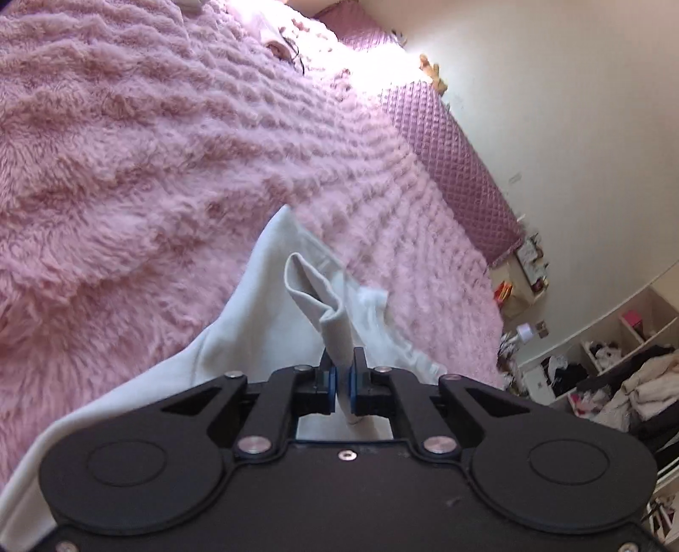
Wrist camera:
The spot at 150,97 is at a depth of 19.7 centimetres.
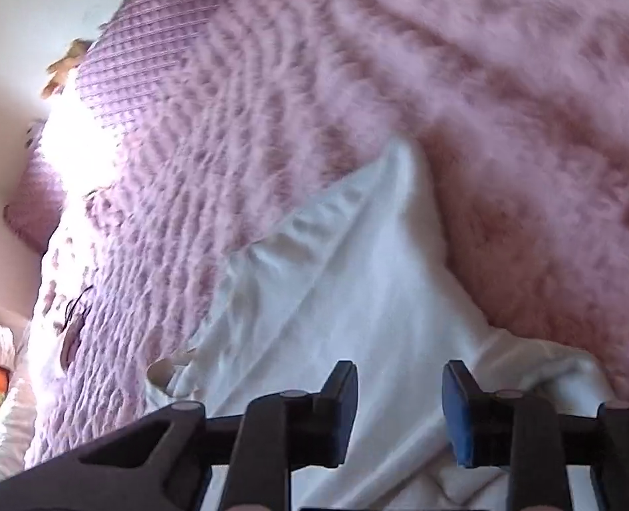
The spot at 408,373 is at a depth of 20.4 centimetres.
